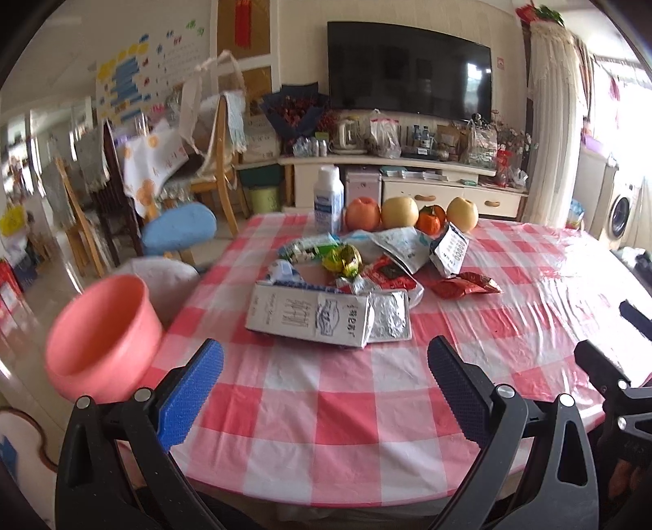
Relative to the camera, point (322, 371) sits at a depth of 24.8 cm.
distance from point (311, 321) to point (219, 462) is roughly 17.2 cm
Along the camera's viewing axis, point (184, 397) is 7.0 cm out.
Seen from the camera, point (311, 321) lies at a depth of 25.7 cm.
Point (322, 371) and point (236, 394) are 9.2 cm apart.
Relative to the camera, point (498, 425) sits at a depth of 4.9 cm.
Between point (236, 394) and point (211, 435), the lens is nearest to point (211, 435).
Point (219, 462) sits 15.7 cm from the camera.
